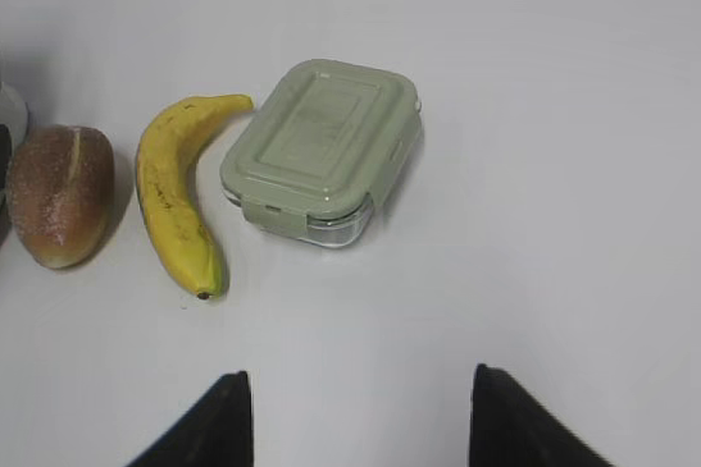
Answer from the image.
**How far are the tips of the gripper jaws from the bread at (x=62, y=169)?**
14.4 inches

**Along the gripper's pointing direction, how far is the fingertip plane from the banana at (x=173, y=141)?**
14.2 inches

**Lateral shift needed to align the end effector with the banana at (x=173, y=141)?**
5.0 inches left

